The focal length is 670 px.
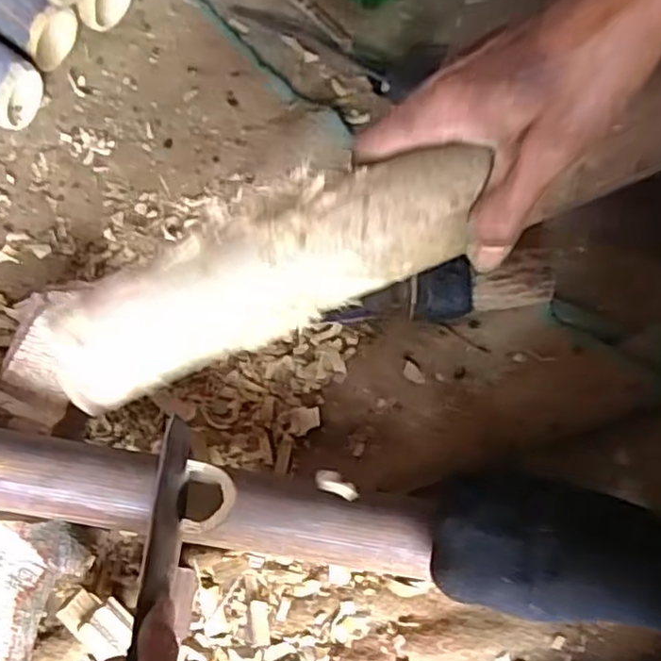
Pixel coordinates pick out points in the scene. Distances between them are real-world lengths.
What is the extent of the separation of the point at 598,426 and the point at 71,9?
57.3 cm

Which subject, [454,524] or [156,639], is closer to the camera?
[156,639]

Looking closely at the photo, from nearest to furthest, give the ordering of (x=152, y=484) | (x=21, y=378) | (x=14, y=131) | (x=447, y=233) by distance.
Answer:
(x=447, y=233) < (x=152, y=484) < (x=21, y=378) < (x=14, y=131)

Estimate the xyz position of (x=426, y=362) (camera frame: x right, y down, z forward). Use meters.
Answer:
(0.074, 0.033, 0.590)

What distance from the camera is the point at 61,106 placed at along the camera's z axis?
25.63 inches

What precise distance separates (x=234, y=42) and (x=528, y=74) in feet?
1.403

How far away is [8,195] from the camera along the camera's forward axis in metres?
0.605

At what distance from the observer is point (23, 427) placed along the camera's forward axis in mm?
451

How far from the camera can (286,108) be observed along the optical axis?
68.8 cm

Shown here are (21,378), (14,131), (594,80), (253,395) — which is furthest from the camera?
(14,131)

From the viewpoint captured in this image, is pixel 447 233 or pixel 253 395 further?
pixel 253 395

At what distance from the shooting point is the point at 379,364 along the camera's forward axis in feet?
1.913

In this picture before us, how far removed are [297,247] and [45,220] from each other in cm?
33.7

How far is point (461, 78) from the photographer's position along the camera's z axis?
14.55 inches

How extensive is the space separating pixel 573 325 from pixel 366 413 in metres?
0.190

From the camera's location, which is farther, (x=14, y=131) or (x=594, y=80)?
(x=14, y=131)

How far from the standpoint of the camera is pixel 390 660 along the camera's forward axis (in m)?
0.484

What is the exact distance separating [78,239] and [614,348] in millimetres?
462

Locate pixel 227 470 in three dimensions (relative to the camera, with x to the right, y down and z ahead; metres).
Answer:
(-0.072, 0.099, 0.457)

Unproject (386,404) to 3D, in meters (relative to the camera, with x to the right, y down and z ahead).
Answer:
(0.042, 0.065, 0.571)

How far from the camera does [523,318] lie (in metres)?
0.618

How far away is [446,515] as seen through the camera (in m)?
0.435

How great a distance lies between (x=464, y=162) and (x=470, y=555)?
0.749 feet
